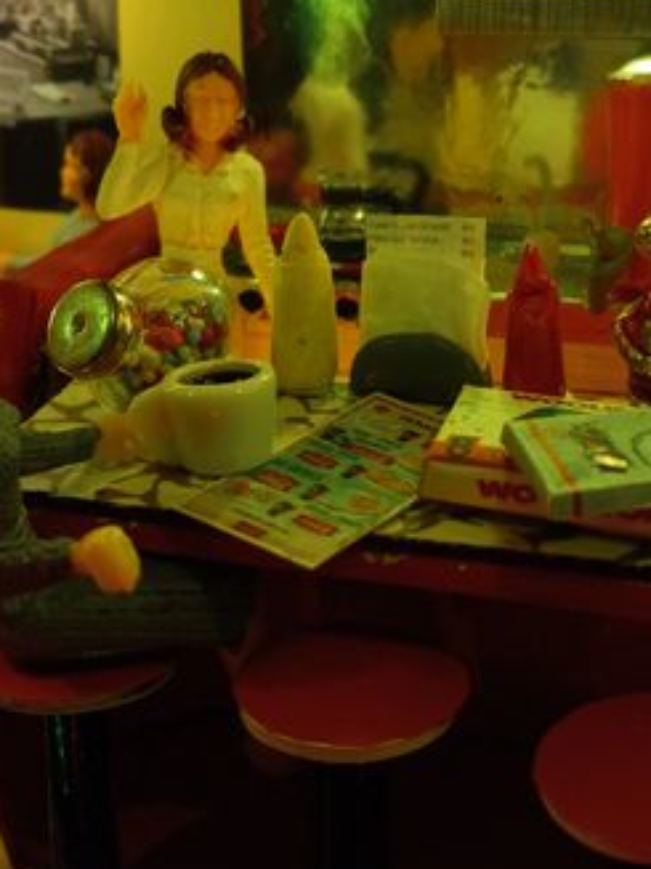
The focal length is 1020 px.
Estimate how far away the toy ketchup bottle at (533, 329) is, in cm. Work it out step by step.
Edge pixels: (534, 243), (533, 395)
Actual size ≈ 3.9 cm
Apparent size = √((534 − 533)² + (395 − 243)²) = 152 px
Depth = focal length × actual size / apparent size = 1020 × 3.9 / 152 = 26.2 cm
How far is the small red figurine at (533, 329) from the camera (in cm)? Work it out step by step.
Edge pixels: (534, 243), (533, 395)
Actual size ≈ 3.9 cm
Apparent size = √((534 − 533)² + (395 − 243)²) = 152 px
Depth = focal length × actual size / apparent size = 1020 × 3.9 / 152 = 26.2 cm
